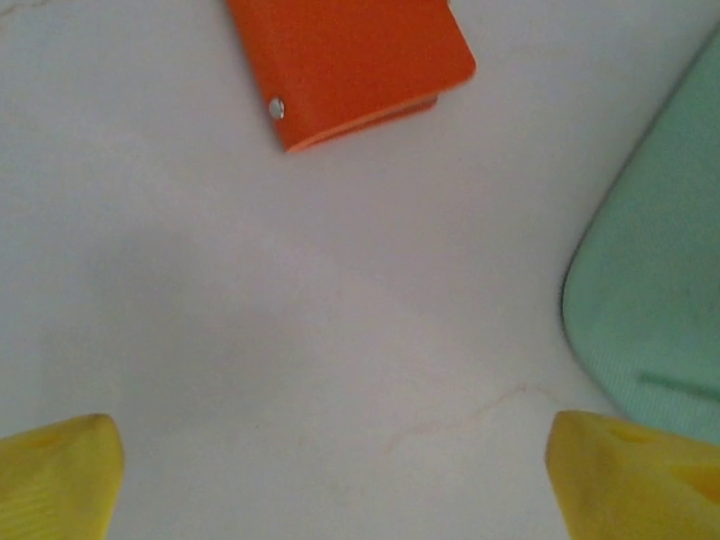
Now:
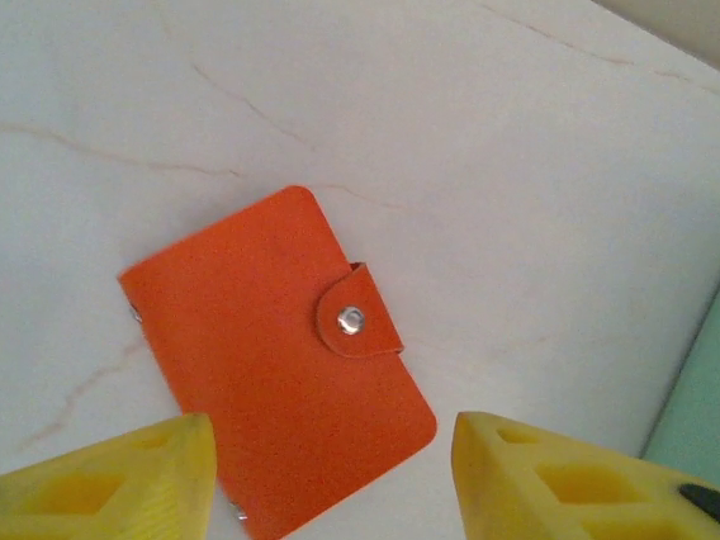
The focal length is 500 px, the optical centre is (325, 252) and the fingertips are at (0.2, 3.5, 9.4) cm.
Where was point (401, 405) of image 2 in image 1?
[446, 44]
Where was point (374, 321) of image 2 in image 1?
out of view
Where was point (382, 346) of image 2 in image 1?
out of view
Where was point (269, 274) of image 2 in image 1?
out of view
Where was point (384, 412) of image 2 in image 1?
[431, 46]
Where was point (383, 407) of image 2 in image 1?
[430, 41]
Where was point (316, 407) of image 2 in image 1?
[371, 22]
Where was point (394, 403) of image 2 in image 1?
[440, 41]
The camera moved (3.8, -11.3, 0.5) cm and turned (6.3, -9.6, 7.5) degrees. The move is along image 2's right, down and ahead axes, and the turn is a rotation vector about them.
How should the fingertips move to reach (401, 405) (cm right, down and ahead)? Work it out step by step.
Match in image 1: (446, 44)
Lens distortion: small
Without the rotation = (446, 44) rotated by (-6.3, 9.6, -7.5) degrees = (506, 78)
Shift in y = 78 - 405 = -327 px
Pixels from centre = 78 - 252 = -174 px
Depth = (focal length * move down - pixels from centre * move ahead) / shift = (500 * (-11.3) - (-174) * 0.5) / (-327) = (-5650 - (-87)) / (-327) = -5563 / (-327) = 17.0 cm
Right of the camera = (x - centre x) * depth / focal length = (401 - 325) * 17.0 / 500 = 2.6 cm
Down from the camera = (y - centre y) * depth / focal length = (405 - 252) * 17.0 / 500 = 5.2 cm
Offset = (right, down, depth) - fingertips = (2.6, 5.2, 17.0) - (0.2, 3.5, 9.4) = (2.4, 1.7, 7.6) cm
Is that point where the fingertips would close? no
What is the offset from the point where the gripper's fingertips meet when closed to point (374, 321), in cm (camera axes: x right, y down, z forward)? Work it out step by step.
Match in image 1: out of view, so can't triangulate
Estimated depth: about 17.3 cm
Right of the camera = (x - centre x) * depth / focal length = (374 - 325) * 17.3 / 500 = 1.7 cm
Down from the camera = (y - centre y) * depth / focal length = (321 - 252) * 17.3 / 500 = 2.4 cm
Offset = (right, down, depth) - fingertips = (1.7, 2.4, 17.3) - (0.2, 3.5, 9.4) = (1.5, -1.1, 7.9) cm
Is that point where the fingertips would close? no
